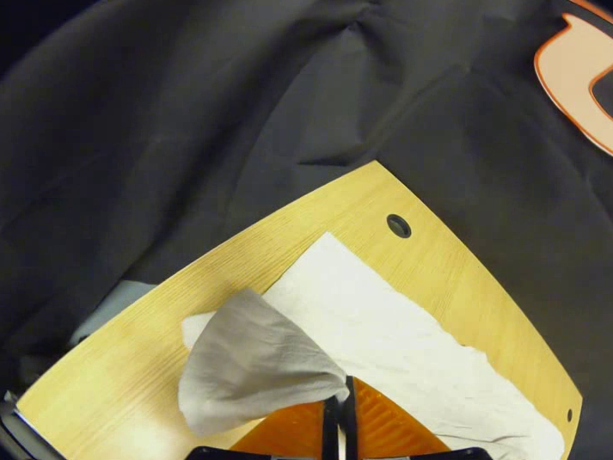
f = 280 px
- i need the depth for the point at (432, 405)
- 25.8 centimeters
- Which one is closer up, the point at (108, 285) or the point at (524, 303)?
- The point at (524, 303)
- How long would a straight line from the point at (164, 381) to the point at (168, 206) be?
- 47.5 centimeters
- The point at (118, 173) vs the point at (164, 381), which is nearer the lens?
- The point at (164, 381)
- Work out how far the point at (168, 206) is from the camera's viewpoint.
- 57.5 centimeters
